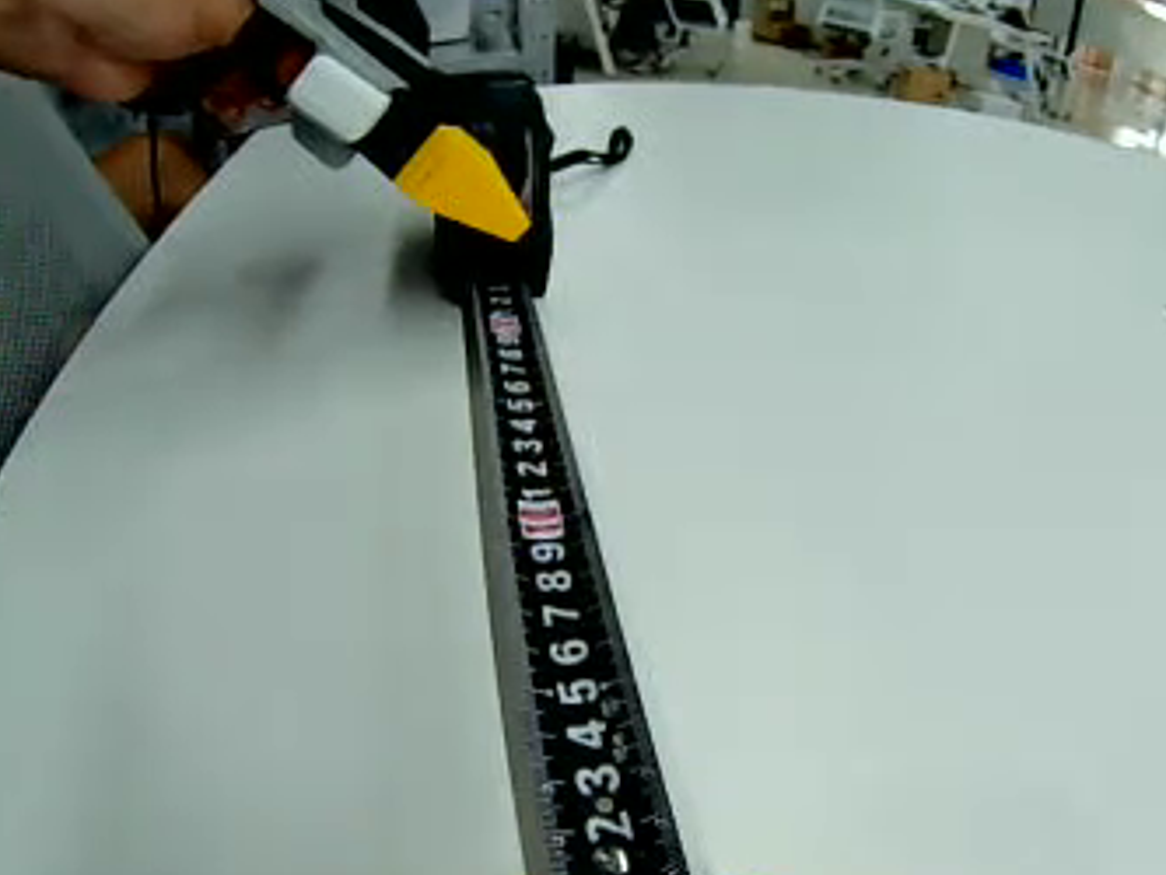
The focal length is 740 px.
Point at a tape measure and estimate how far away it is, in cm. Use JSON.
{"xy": [600, 831], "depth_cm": 11.7}
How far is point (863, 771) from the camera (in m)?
0.146
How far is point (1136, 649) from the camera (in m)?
0.169
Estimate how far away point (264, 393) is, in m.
0.229
